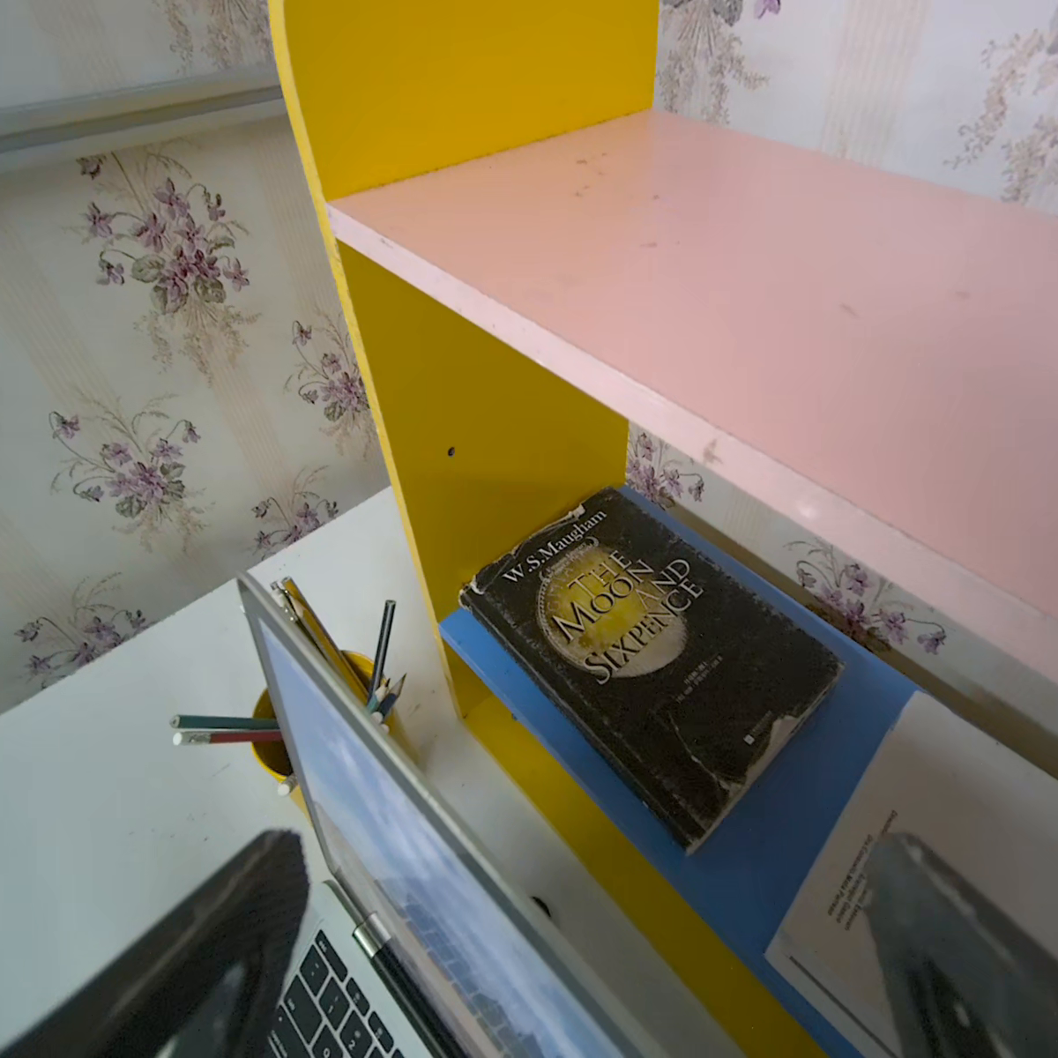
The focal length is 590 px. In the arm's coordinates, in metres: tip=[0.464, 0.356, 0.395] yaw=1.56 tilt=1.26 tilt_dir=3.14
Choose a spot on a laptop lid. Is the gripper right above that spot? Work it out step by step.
Laptop lid: pixel (511, 989)
Spot straight below the gripper: (574, 943)
Error right in the picture ~ -0.017 m
Error up in the picture ~ 0.000 m
Picture right, in the arm's axes = (cos(yaw), sin(yaw)) = (cos(1.56), sin(1.56)) = (0.011, 1.000)
Picture up, in the arm's axes = (-sin(yaw), cos(yaw)) = (-1.000, 0.011)
Move = error right * picture right + error up * picture up = -0.017 * (0.011, 1.000) + 0.000 * (-1.000, 0.011) = (0.000, -0.017) m
Target = tip + move = (0.464, 0.356) + (0.000, -0.017) = (0.464, 0.339) m
Distance to move = sqrt(0.000**2 + (-0.017)**2) = 0.017 m
Lined up (within 0.02 m)? 0.017 < 0.02, so yes
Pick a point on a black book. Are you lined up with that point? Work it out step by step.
Black book: pixel (688, 677)
Spot straight below the gripper: (574, 943)
Error right in the picture ~ 0.071 m
Error up in the picture ~ 0.176 m
Picture right, in the arm's axes = (cos(yaw), sin(yaw)) = (cos(1.56), sin(1.56)) = (0.011, 1.000)
Picture up, in the arm's axes = (-sin(yaw), cos(yaw)) = (-1.000, 0.011)
Move = error right * picture right + error up * picture up = 0.071 * (0.011, 1.000) + 0.176 * (-1.000, 0.011) = (-0.175, 0.073) m
Target = tip + move = (0.464, 0.356) + (-0.175, 0.073) = (0.289, 0.429) m
Distance to move = sqrt((-0.175)**2 + 0.073**2) = 0.190 m
Lined up (within 0.02 m)? 0.190 >= 0.02, so no
